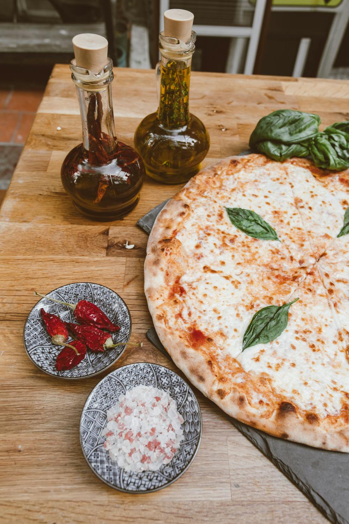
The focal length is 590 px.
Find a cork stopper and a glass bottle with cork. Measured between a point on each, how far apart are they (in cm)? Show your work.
Cork stopper: pixel (90, 51), depth ~ 45.5 cm
Glass bottle with cork: pixel (100, 150), depth ~ 52.3 cm
Difference across the image ~ 6.3 cm
Depth difference = 52.3 - 45.5 = 6.8 cm
Straight-line distance = sqrt(difference across the image**2 + depth difference**2) = sqrt(6.3**2 + 6.8**2) = 9.3 cm
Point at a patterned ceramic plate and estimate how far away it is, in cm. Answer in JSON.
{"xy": [100, 421], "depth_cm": 43.0}
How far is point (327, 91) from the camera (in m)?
0.796
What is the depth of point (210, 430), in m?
0.453
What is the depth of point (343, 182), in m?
0.615
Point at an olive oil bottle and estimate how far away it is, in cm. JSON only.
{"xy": [173, 118], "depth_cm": 57.1}
